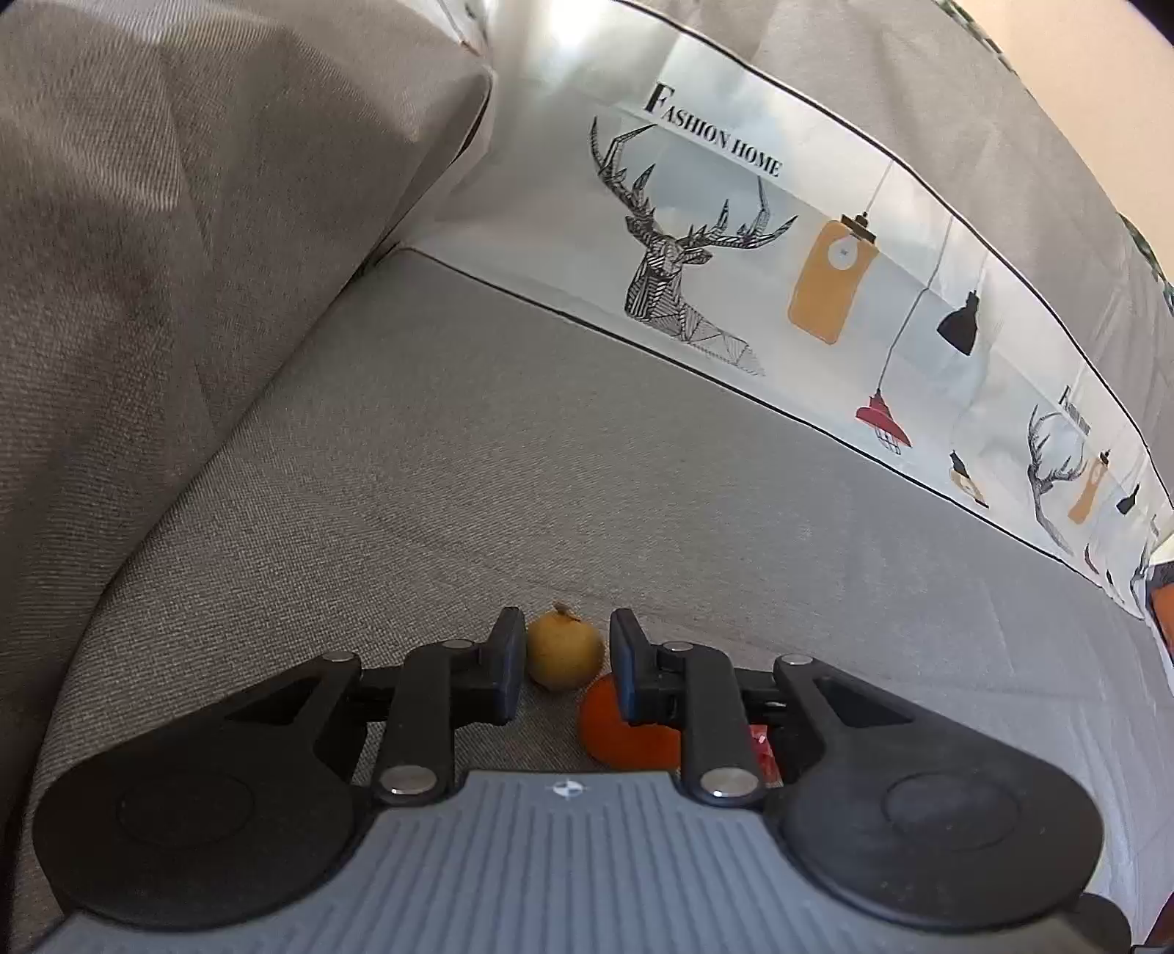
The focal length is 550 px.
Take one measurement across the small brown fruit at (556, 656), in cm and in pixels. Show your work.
Actual size ≈ 2.4 cm
Endpoints: (536, 682), (585, 621)
Apparent size = √((585 - 536)² + (682 - 621)²) = 78 px
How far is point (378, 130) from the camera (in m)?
0.153
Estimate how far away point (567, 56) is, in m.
0.318
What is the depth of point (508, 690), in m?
0.102
